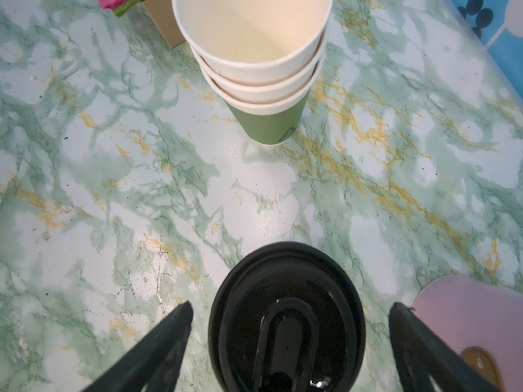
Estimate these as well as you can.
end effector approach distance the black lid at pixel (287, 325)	9mm
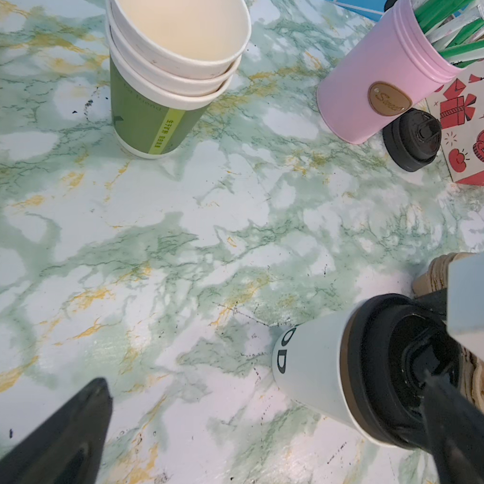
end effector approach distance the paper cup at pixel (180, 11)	216mm
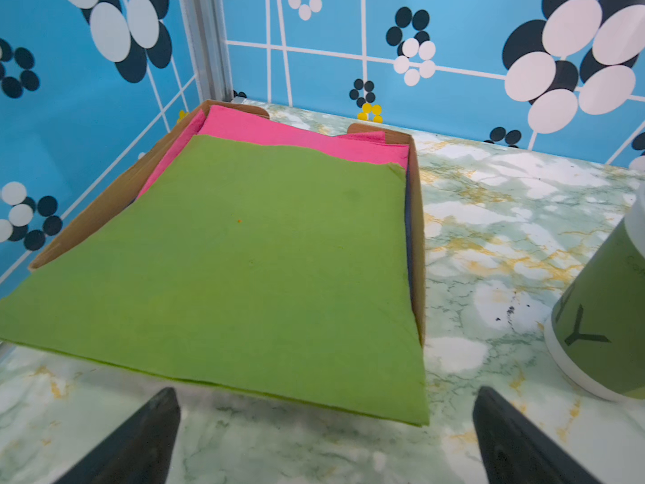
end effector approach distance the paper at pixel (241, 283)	73mm
